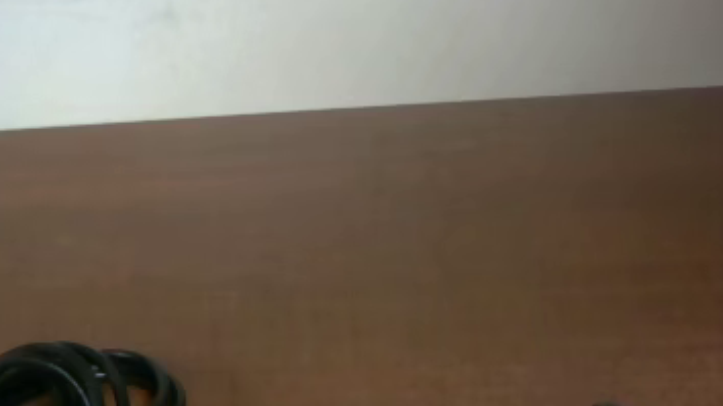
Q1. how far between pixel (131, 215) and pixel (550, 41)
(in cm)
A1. 40.7

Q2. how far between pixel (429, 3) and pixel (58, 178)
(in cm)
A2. 35.7

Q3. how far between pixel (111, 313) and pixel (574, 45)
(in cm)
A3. 47.8

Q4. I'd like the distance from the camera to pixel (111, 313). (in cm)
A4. 37.2

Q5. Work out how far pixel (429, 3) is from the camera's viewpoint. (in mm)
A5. 603

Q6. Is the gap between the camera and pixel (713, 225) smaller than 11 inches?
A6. no

